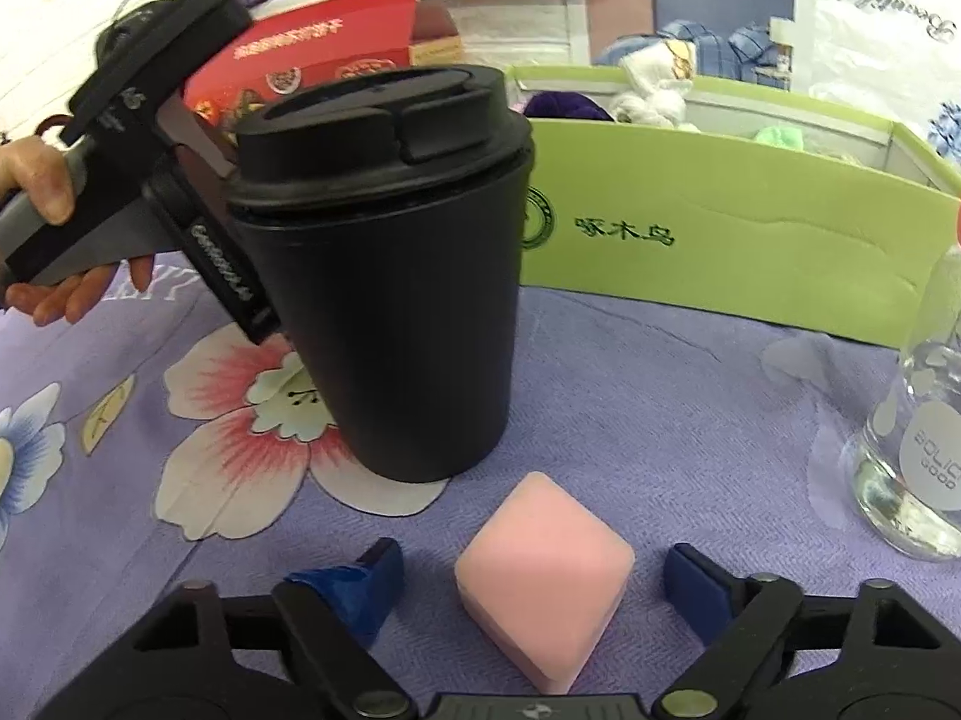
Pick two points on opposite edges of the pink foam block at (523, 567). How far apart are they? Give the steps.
Physical size ≈ 3.7 cm
Opposite edges: (478, 530), (603, 633)
Size in pixels = √((603 − 478)² + (633 − 530)²) = 162 px
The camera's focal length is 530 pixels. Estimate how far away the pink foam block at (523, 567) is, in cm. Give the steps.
Distance from the camera = focal length × physical size / size in pixels = 530 × 3.7 / 162 = 12.1 cm
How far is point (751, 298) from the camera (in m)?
0.231
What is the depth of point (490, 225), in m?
0.114
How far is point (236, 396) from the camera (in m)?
0.201
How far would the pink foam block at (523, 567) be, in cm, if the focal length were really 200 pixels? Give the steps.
Distance from the camera = focal length × physical size / size in pixels = 200 × 3.7 / 162 = 4.6 cm
